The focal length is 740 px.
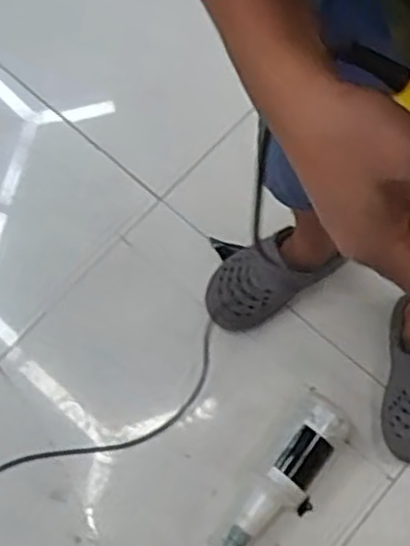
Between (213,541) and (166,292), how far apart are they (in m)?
0.421

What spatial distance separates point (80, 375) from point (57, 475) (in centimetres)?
16.0

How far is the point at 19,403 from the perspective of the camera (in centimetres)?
122.5

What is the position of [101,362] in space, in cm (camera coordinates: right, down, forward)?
(-17.1, 15.0, 125.4)

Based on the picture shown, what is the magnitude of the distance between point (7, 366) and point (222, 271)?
1.253 feet

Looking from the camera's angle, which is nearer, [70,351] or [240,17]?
[240,17]

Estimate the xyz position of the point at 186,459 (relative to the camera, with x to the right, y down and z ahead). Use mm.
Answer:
(-28, 295, 1176)

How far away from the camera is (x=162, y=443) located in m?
1.193

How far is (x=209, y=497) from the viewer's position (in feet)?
3.801

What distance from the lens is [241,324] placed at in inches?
46.58

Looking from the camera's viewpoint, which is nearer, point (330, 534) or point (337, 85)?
point (337, 85)

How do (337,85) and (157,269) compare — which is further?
(157,269)

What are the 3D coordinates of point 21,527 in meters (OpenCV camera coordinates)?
(-0.280, 0.392, 1.171)

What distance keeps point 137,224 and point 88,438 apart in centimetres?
37.3

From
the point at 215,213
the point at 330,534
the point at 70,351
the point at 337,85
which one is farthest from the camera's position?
the point at 215,213

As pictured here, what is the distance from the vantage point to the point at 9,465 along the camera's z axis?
1.197m

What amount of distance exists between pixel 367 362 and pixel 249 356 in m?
0.194

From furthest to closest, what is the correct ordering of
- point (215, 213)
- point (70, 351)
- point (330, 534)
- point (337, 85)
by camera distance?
point (215, 213), point (70, 351), point (330, 534), point (337, 85)

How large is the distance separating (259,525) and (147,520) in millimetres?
181

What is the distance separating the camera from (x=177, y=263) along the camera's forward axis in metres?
1.321

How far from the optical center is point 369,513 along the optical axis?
3.745 ft

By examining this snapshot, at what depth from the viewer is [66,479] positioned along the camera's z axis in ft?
3.916

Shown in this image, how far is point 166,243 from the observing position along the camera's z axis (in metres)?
1.317
